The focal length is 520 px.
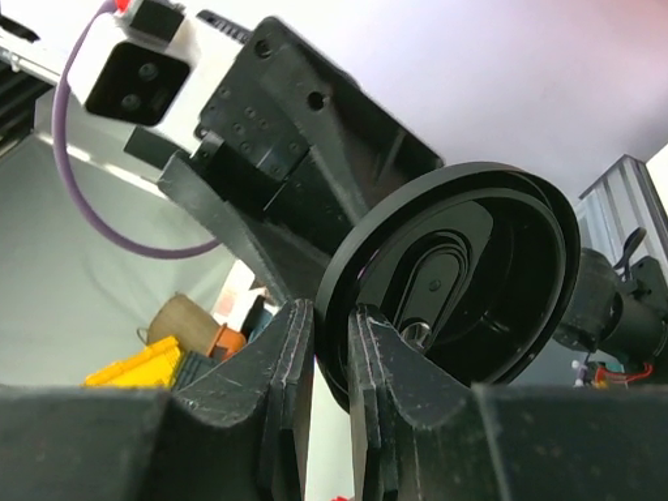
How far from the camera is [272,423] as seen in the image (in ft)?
0.21

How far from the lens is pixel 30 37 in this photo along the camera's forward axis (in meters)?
0.82

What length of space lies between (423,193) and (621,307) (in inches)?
17.68

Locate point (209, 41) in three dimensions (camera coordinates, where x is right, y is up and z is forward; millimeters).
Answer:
(-61, 102, 244)

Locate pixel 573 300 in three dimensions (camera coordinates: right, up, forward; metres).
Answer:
(0.217, -0.045, 0.467)

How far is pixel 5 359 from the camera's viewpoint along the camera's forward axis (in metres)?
2.50

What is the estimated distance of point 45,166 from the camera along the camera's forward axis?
10.473 feet

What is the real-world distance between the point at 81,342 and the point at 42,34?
7.243ft

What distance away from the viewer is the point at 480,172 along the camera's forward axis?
0.428ft

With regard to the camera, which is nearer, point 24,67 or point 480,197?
point 480,197

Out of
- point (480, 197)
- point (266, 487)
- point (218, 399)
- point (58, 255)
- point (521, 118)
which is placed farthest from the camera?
point (58, 255)

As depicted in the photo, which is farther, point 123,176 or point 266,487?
point 123,176

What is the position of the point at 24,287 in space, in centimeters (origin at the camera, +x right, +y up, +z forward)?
(-164.2, -19.6, 271.0)

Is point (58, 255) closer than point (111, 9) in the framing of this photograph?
No

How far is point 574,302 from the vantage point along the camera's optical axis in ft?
1.53

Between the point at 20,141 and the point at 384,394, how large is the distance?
4.07 m

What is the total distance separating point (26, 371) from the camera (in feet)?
8.19

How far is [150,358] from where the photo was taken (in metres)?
2.00

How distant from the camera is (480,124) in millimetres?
712

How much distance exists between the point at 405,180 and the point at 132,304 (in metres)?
2.83

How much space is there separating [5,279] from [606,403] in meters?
3.21

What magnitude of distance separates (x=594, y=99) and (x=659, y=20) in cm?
11.3

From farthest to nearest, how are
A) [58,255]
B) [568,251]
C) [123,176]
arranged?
[123,176]
[58,255]
[568,251]
